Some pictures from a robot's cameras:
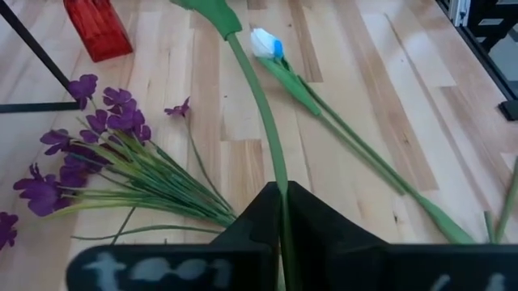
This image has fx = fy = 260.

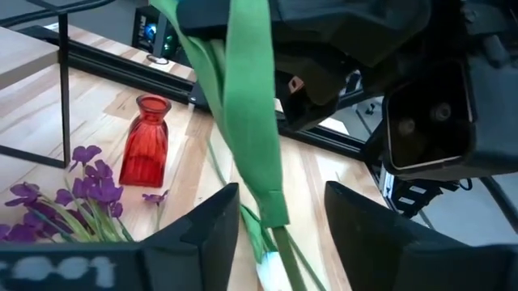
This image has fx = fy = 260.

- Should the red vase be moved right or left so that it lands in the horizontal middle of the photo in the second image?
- right
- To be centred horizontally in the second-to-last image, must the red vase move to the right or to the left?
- right
